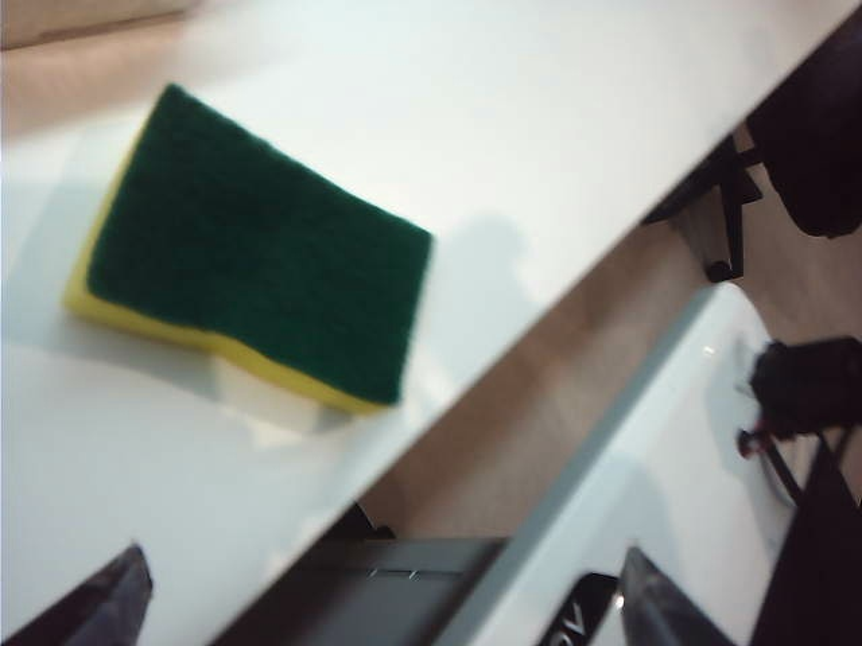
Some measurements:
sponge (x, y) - (249, 257)
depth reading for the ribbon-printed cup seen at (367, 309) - No ribbon-printed cup in view
